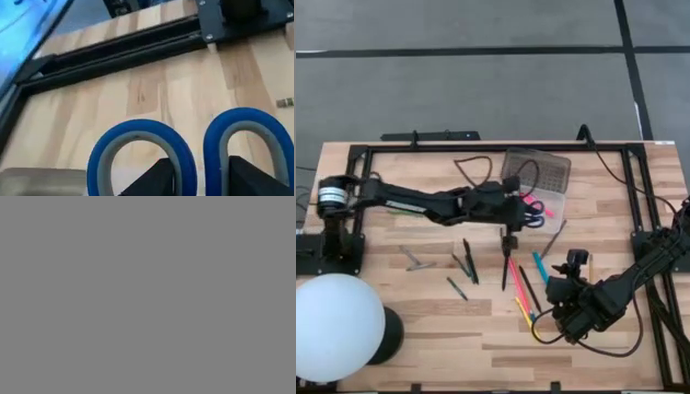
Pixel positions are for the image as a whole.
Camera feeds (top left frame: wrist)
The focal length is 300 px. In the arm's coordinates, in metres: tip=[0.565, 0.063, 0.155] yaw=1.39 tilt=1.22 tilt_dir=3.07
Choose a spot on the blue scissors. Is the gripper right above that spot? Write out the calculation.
Blue scissors: at (192, 163)
Where the gripper would land: (202, 172)
Offset right in the picture ≈ -0.001 m
Offset up in the picture ≈ -0.005 m (measured in the arm's xy plane; from this camera angle, the point appears above the landing spot)
Picture right, in the arm's axes = (cos(yaw), sin(yaw)) = (cos(1.39), sin(1.39)) = (0.180, 0.984)
Picture up, in the arm's axes = (-sin(yaw), cos(yaw)) = (-0.984, 0.180)
Move = offset right · picture right + offset up · picture up = -0.001 · (0.180, 0.984) + (-0.005) · (-0.984, 0.180) = (0.005, -0.002) m
Goal = tip + move = (0.565, 0.063) + (0.005, -0.002) = (0.570, 0.061) m
Length of the move = √(0.005² + (-0.002)²) = 0.005 m
Lined up (within 0.02 m)? 0.005 < 0.02, so yes
